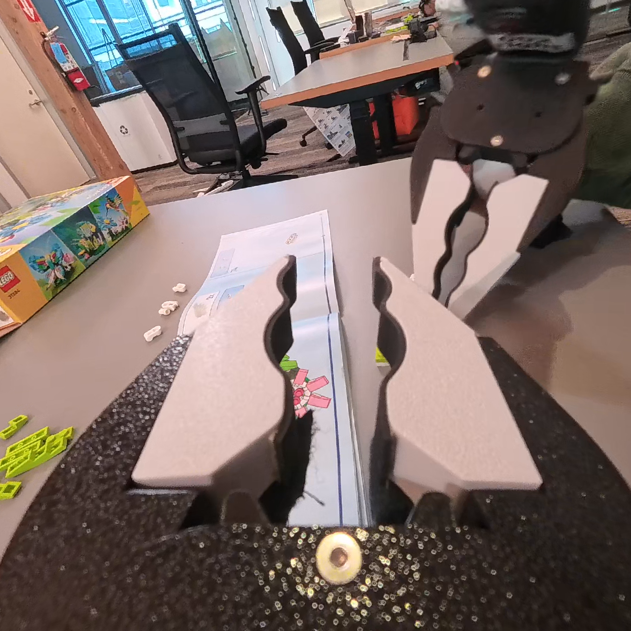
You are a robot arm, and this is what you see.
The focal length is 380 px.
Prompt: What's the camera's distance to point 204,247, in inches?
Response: approximately 17.0 inches

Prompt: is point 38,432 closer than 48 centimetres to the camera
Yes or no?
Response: yes

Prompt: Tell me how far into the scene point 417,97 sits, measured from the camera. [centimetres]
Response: approximately 262.8 centimetres

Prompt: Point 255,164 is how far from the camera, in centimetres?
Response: approximately 225.2 centimetres

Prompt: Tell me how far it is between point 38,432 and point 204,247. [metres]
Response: approximately 0.239 metres

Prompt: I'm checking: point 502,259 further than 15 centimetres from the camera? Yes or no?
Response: yes

